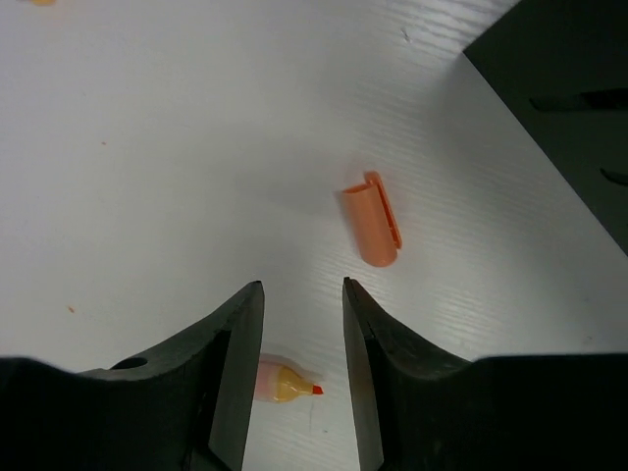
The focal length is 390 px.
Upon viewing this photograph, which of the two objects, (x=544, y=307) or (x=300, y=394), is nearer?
(x=544, y=307)

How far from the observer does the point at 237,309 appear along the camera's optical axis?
110 millimetres

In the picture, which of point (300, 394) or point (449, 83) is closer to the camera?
point (449, 83)

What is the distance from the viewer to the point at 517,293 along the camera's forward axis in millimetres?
201

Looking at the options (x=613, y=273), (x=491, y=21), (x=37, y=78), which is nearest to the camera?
(x=491, y=21)

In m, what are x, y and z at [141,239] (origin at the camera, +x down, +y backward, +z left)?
(0.001, -0.229, 0.103)

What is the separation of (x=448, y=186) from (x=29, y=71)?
0.761ft

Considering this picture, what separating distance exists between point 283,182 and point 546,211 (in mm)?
131

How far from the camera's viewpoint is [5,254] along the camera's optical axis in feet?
0.818

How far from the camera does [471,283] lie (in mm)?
203

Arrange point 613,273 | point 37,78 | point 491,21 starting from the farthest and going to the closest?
point 37,78
point 613,273
point 491,21

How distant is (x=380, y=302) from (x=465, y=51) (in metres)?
0.130

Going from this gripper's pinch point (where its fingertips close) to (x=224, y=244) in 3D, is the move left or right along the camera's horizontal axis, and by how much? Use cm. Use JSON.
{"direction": "left", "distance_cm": 4.7}

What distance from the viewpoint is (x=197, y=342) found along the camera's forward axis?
8.7cm

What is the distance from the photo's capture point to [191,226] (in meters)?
0.221

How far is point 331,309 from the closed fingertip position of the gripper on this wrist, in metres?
0.077

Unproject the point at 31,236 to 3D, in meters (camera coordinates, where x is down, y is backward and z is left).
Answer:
(-0.001, -0.242, 0.179)

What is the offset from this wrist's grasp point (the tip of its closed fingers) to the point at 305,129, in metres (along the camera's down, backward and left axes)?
(-0.074, -0.045, 0.000)

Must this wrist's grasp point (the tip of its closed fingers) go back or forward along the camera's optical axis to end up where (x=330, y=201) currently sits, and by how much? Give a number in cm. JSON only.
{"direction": "forward", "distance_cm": 5.4}

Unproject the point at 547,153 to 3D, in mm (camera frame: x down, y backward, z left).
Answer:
(-38, -174, -105)

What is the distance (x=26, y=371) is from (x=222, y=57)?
187 mm

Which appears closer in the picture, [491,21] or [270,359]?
[491,21]

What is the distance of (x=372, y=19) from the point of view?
17.5 centimetres

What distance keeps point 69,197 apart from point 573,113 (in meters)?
0.252

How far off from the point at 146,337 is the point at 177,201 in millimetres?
96

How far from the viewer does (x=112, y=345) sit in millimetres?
257

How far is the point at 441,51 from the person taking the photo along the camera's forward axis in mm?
174
